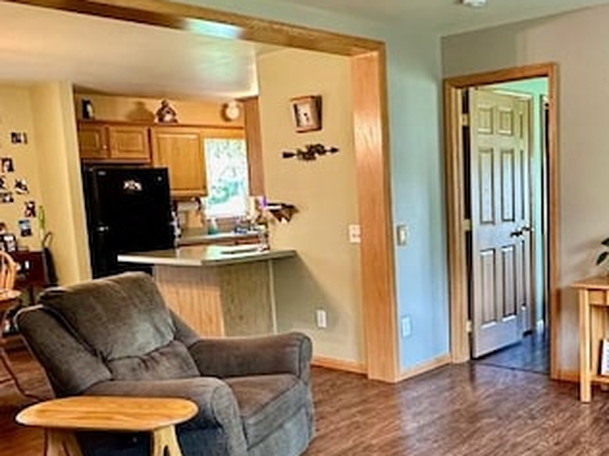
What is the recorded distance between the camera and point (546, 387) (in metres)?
4.17

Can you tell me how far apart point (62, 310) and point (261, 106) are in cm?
295

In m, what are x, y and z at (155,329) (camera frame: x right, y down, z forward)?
(-0.67, 0.48, 3.24)

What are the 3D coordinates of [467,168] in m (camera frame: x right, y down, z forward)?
(1.20, -0.43, 4.89)

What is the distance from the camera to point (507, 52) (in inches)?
178

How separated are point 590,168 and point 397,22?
158cm

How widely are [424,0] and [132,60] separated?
2.57 metres

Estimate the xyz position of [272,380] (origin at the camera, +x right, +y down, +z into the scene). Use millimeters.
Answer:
(-135, 696, 3094)

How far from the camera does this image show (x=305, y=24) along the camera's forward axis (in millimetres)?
4085

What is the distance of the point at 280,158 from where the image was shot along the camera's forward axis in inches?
209

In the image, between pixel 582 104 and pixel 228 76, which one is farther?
pixel 228 76

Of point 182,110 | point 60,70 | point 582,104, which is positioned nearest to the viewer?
point 582,104

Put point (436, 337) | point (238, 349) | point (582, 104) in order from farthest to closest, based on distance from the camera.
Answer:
1. point (436, 337)
2. point (582, 104)
3. point (238, 349)

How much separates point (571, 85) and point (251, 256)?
8.05 ft

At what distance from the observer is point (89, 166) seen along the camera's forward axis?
22.7ft

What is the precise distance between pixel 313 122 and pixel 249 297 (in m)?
1.38

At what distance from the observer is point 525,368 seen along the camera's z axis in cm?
466

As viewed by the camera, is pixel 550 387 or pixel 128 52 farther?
pixel 128 52

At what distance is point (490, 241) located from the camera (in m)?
5.08

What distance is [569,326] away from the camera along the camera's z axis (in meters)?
4.30

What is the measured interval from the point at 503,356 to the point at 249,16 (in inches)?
120

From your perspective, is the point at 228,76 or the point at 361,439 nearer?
the point at 361,439

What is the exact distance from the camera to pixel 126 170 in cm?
688
